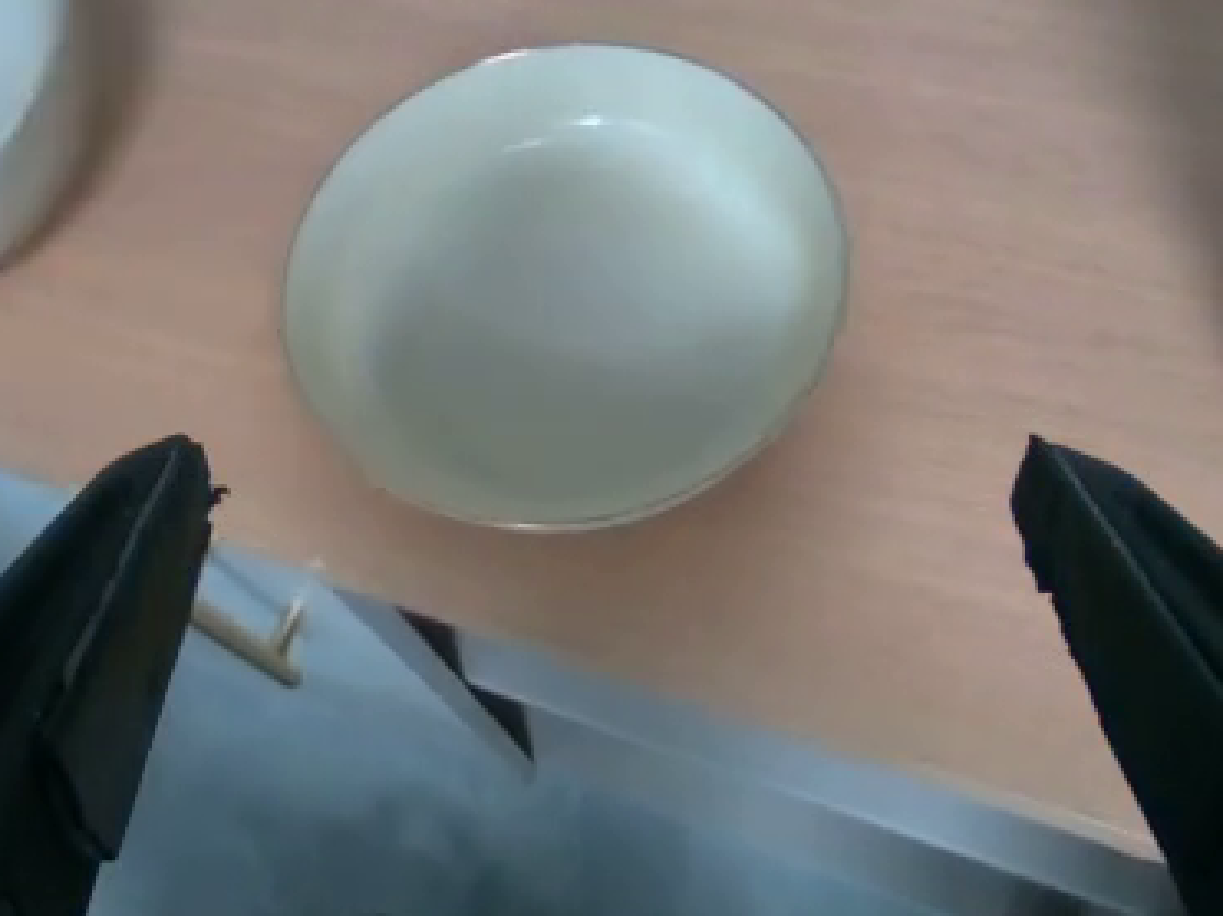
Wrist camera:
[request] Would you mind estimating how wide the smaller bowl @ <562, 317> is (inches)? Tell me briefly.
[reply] 6 inches
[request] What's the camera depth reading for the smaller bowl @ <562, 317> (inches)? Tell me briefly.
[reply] 12 inches, roughly.
